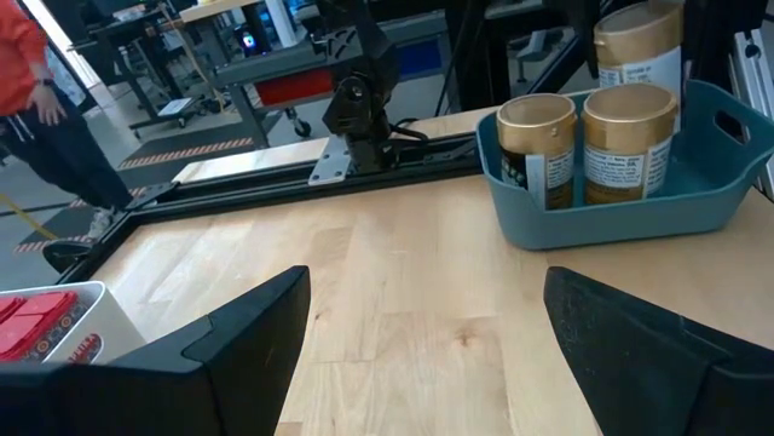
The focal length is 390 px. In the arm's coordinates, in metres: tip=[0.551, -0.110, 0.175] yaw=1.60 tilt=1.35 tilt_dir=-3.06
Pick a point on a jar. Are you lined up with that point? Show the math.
Jar: at (641, 49)
Going straight down, the gripper lands: below the image
Offset right in the image ≈ 0.174 m
Offset up in the image ≈ 0.223 m
Image right, in the arm's axes = (cos(yaw), sin(yaw)) = (cos(1.60), sin(1.60)) = (-0.029, 1.000)
Image up, in the arm's axes = (-sin(yaw), cos(yaw)) = (-1.000, -0.029)
Move = offset right × image right + offset up × image up = 0.174 × (-0.029, 1.000) + 0.223 × (-1.000, -0.029) = (-0.228, 0.168) m
Goal = tip + move = (0.551, -0.110) + (-0.228, 0.168) = (0.323, 0.058) m
Length of the move = √((-0.228)² + 0.168²) = 0.283 m
Lined up (within 0.02 m)? 0.283 ≥ 0.02, so no
